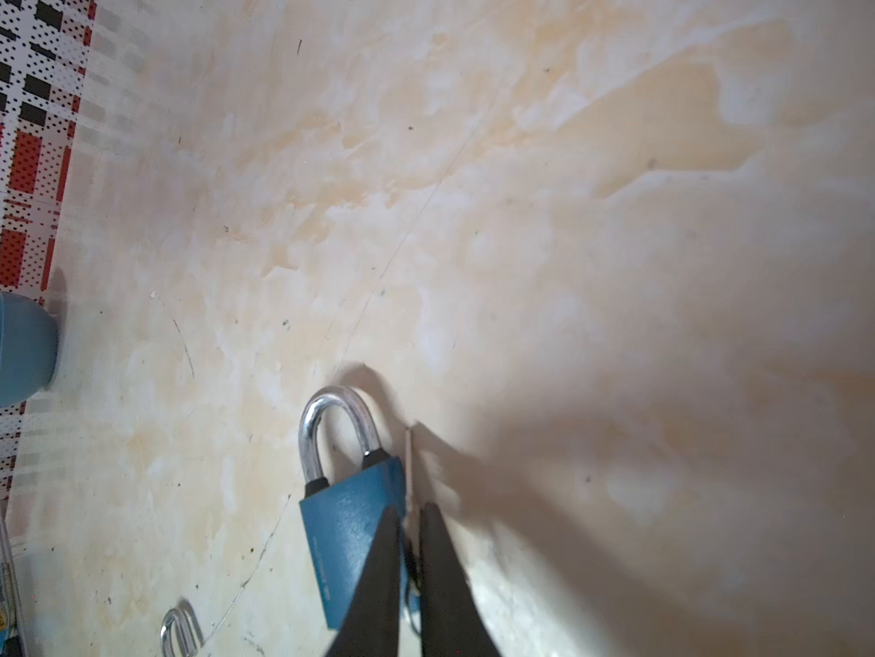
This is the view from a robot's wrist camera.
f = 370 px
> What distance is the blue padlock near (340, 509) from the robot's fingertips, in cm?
Something like 3.0 cm.
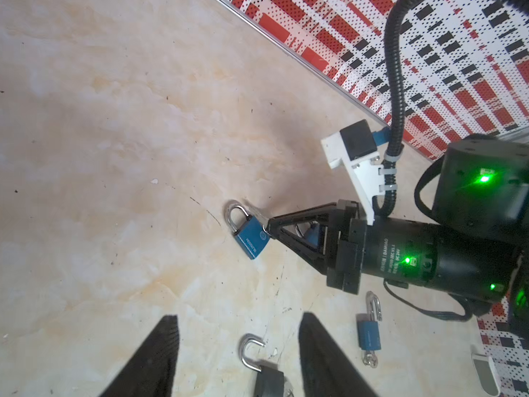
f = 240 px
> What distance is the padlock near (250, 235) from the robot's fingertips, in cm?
Something like 19.2 cm.
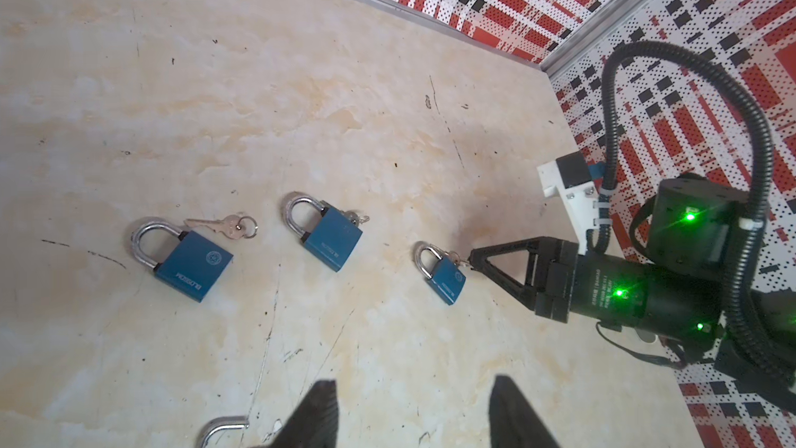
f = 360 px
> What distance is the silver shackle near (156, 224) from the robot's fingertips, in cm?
Something like 25.2 cm.
